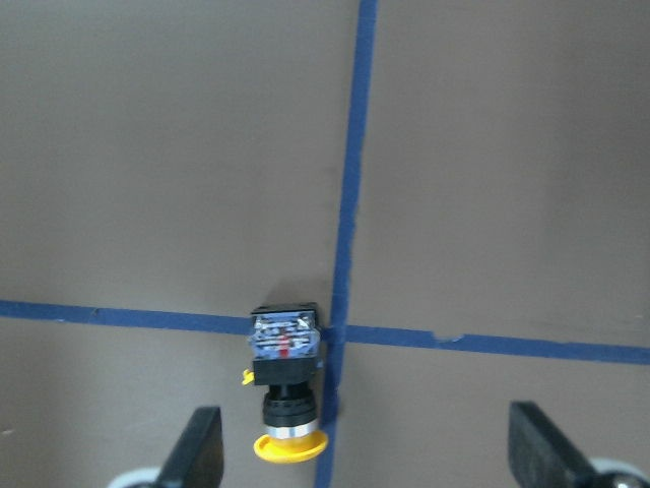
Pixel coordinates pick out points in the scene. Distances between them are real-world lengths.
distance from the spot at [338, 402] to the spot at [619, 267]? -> 6.8 inches.
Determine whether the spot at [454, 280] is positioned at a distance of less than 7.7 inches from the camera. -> No.
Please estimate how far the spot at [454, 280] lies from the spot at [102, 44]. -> 9.2 inches.
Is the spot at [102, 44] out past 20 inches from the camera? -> No.
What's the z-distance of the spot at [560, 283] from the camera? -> 10.2 inches.
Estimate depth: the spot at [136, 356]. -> 10.7 inches.
